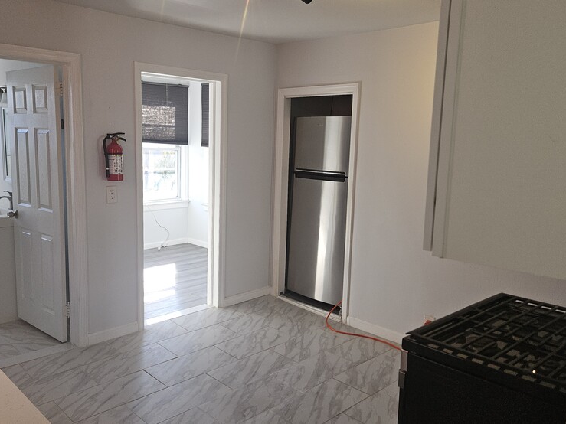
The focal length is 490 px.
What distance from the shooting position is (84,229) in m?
3.47

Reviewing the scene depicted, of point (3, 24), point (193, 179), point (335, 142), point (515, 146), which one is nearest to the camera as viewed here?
point (515, 146)

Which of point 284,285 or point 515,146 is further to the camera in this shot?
point 284,285

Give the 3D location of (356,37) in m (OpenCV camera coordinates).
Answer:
(0.60, -1.43, 4.06)

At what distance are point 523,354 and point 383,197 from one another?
256 centimetres

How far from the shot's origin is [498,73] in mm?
997

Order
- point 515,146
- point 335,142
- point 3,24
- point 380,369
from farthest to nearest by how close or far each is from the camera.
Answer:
point 335,142
point 380,369
point 3,24
point 515,146

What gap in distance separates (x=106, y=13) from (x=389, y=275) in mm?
2933

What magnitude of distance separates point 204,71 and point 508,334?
3221 millimetres

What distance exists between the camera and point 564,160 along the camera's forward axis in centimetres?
93

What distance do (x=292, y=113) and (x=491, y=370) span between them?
368 cm

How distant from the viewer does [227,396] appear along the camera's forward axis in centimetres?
304

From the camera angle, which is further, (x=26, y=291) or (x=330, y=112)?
(x=330, y=112)

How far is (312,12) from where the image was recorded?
10.9 feet

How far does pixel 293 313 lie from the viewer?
4555 mm

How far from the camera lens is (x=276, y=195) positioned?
4813mm

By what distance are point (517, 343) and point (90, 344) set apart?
3.05m

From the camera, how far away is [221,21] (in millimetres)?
3675

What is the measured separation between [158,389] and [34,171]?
1.92m

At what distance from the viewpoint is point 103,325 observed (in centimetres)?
369

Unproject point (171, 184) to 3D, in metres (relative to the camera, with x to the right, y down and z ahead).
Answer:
(-1.64, -0.41, 7.07)

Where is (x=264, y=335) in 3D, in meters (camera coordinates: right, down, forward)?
(-0.15, 1.01, 4.02)

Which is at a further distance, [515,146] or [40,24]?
[40,24]
